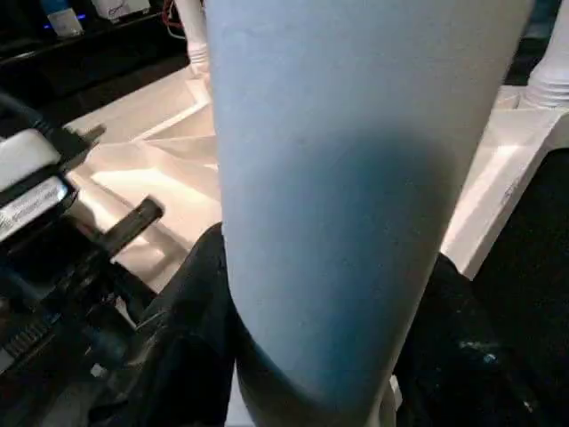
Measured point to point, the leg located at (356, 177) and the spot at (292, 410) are 55 mm apart.
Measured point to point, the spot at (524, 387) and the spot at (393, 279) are 25 mm apart.
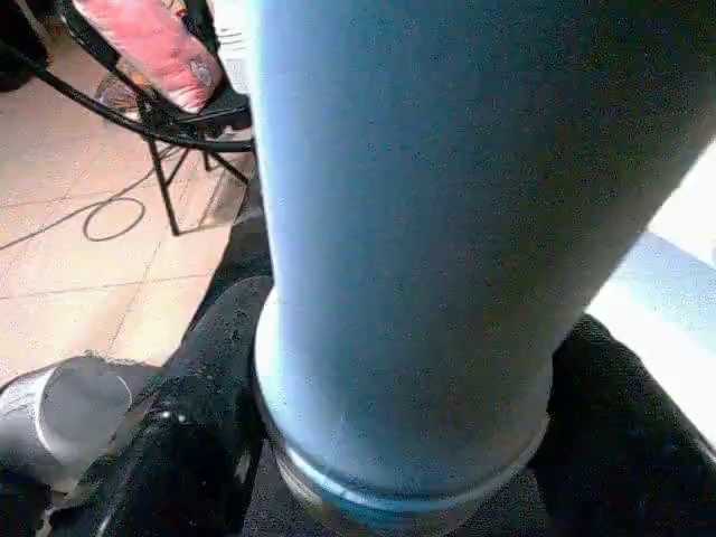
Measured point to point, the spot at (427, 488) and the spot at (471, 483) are 7 mm apart.
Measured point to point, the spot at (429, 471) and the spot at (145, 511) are 38 mm apart.
